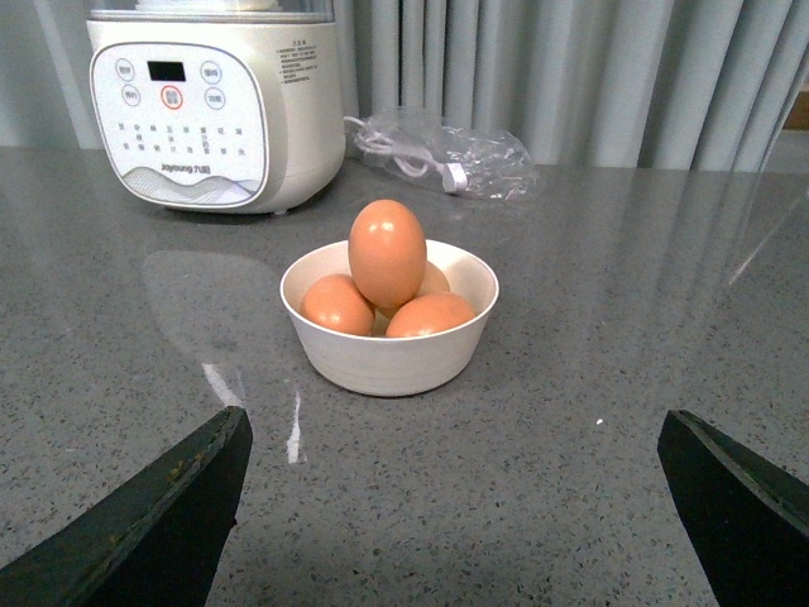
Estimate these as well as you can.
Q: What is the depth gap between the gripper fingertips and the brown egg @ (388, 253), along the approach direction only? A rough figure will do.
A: 16 centimeters
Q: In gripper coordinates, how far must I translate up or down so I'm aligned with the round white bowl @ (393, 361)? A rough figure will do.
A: 7 centimeters down
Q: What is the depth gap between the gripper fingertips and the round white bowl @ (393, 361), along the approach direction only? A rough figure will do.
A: 12 centimeters
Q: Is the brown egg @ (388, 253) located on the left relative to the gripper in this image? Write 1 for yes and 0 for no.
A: 1
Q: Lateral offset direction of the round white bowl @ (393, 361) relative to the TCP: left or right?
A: left
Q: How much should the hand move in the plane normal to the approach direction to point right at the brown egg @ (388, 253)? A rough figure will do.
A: 2 centimeters left; 3 centimeters down
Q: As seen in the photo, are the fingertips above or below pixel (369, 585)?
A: above
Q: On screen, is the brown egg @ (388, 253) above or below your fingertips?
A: above
